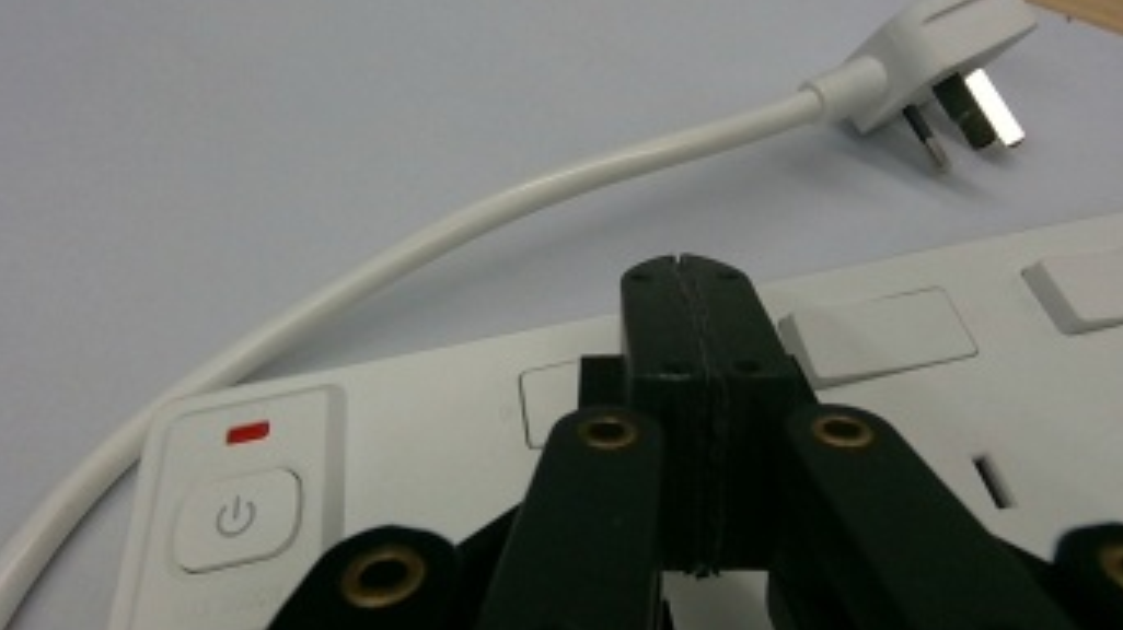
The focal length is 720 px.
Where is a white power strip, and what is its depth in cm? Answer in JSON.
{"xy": [1078, 356], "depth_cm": 11.3}
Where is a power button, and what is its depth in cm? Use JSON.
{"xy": [238, 520], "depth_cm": 10.3}
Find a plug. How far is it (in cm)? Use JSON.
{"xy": [927, 50], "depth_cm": 15.0}
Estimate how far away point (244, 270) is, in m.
0.167
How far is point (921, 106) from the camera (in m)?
0.181
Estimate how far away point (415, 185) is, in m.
0.181
